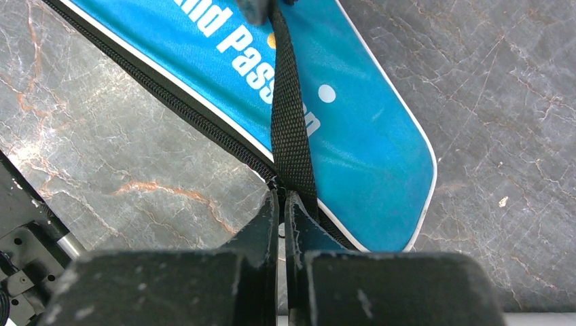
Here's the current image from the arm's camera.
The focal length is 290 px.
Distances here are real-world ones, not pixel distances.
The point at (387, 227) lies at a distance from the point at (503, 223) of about 172 mm.
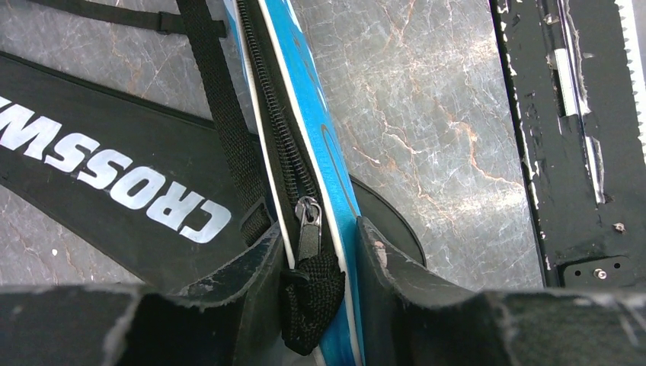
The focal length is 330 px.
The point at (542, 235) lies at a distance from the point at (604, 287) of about 81 mm.
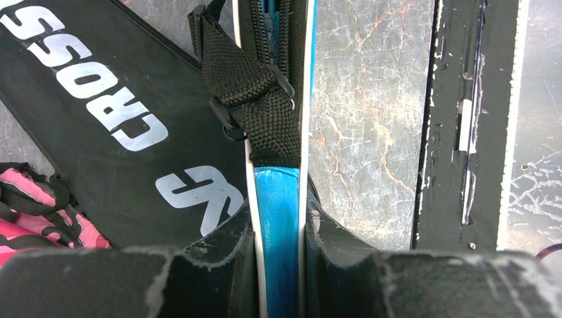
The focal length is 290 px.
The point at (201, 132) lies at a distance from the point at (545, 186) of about 466 mm.
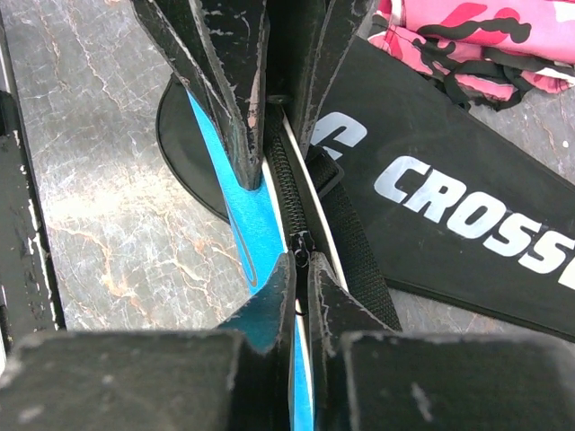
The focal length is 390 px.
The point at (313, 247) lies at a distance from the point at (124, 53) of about 357 mm.
